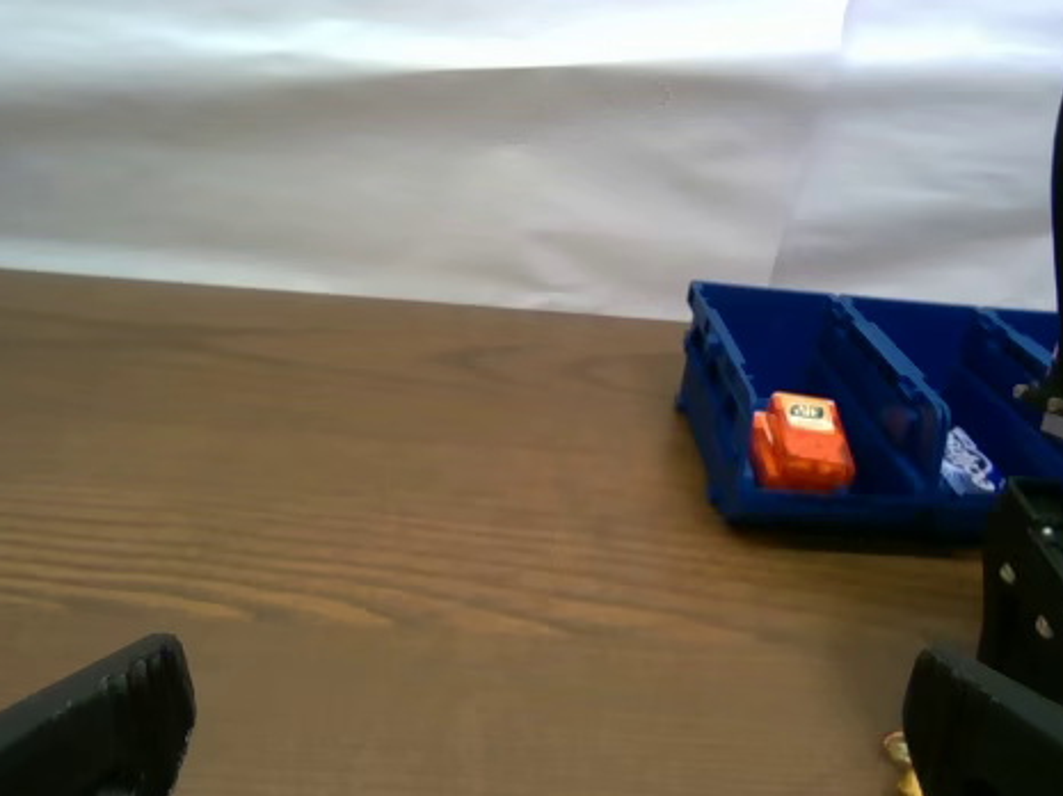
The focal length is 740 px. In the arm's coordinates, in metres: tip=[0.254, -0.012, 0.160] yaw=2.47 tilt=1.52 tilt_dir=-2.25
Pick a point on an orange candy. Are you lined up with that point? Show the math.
Orange candy: pixel (803, 442)
Going straight down, the gripper lands: below the picture
Gap right in the picture ≈ 0.138 m
Gap up in the picture ≈ 0.275 m
Picture right, in the arm's axes = (cos(yaw), sin(yaw)) = (cos(2.47), sin(2.47)) = (-0.783, 0.622)
Picture up, in the arm's axes = (-sin(yaw), cos(yaw)) = (-0.622, -0.783)
Move = gap right × picture right + gap up × picture up = 0.138 × (-0.783, 0.622) + 0.275 × (-0.622, -0.783) = (-0.279, -0.129) m
Goal = tip + move = (0.254, -0.012) + (-0.279, -0.129) = (-0.025, -0.141) m
Distance to move = √((-0.279)² + (-0.129)²) = 0.307 m
Lined up (within 0.02 m)? 0.307 ≥ 0.02, so no
